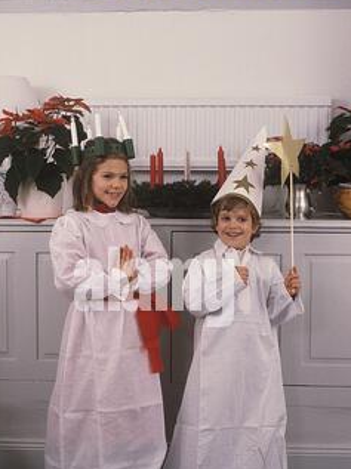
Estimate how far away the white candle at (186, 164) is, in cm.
376.2
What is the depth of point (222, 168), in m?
3.666
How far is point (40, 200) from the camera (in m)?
3.727
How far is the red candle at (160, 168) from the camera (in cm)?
378.3
